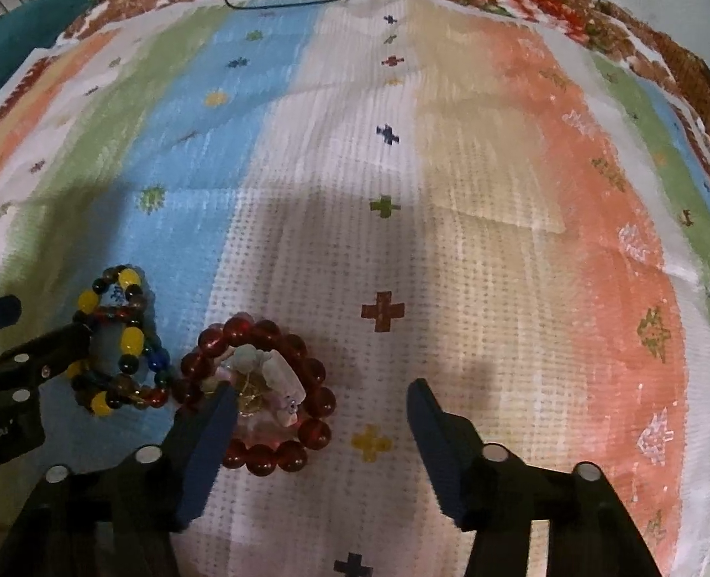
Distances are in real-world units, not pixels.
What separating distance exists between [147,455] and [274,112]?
21.7 centimetres

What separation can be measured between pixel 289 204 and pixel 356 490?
5.62 inches

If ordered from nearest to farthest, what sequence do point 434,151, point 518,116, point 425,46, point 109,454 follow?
1. point 109,454
2. point 434,151
3. point 518,116
4. point 425,46

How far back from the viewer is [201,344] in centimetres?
13.9

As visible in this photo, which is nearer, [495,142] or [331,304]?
[331,304]

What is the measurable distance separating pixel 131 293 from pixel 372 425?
13.4 cm

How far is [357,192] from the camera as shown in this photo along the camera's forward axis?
18.0 cm

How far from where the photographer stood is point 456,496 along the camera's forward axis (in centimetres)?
6.7

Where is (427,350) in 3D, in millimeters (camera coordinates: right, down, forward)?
(32, 27, 146)

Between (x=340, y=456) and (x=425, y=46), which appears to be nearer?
(x=340, y=456)

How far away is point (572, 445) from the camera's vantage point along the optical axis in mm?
130

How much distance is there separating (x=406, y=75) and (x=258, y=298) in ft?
0.689

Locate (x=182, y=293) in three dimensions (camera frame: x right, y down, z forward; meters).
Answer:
(-0.086, 0.002, 0.155)

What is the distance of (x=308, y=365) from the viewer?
13.7cm

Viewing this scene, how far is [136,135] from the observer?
21.0 cm

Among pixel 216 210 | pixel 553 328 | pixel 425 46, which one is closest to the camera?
pixel 553 328

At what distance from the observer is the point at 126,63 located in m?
0.269

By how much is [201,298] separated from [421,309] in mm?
106

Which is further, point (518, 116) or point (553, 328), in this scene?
point (518, 116)

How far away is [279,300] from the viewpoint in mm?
155

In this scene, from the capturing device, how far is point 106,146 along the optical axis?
0.676ft

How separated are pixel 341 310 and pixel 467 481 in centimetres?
9.8

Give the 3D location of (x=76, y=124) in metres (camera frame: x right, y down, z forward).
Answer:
(-0.271, -0.170, 0.223)
